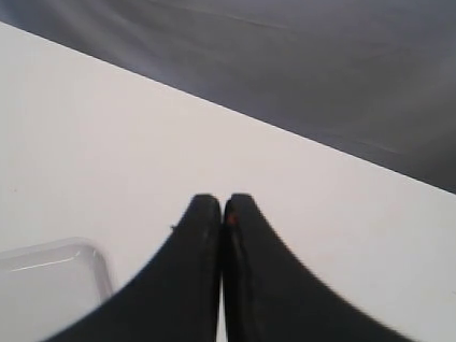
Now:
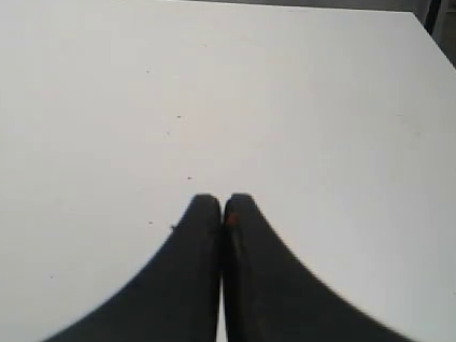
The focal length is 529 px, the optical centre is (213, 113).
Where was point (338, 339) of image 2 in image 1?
on the gripper
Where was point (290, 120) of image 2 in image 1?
out of view
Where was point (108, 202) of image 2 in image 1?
out of view
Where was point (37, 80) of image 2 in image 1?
hidden
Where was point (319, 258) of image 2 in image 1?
out of view
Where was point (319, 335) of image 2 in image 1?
on the gripper
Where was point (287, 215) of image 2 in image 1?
out of view
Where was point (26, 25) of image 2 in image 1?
[263, 189]
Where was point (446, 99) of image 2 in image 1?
out of view
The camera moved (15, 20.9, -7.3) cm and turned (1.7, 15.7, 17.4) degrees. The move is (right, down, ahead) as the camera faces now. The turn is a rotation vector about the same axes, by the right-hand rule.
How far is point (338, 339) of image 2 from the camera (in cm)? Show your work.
In image 1: it moves with the camera, so can't triangulate
Depth ≈ 6.2 cm
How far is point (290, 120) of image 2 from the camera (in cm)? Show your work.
In image 1: out of view, so can't triangulate
Depth ≈ 51.7 cm
